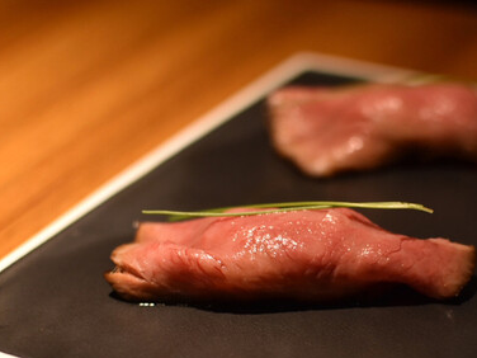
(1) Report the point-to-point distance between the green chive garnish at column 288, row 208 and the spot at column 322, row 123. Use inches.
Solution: 1.9 inches
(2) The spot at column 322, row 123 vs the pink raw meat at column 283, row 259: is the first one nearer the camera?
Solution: No
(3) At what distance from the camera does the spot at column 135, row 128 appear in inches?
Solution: 15.7 inches
